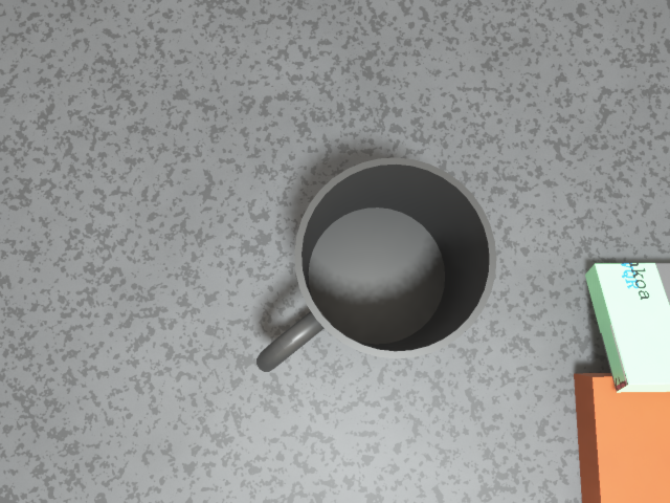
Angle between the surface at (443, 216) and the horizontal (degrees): 90
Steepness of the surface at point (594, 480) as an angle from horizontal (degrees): 89
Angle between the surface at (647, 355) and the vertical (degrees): 68
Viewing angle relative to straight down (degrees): 8
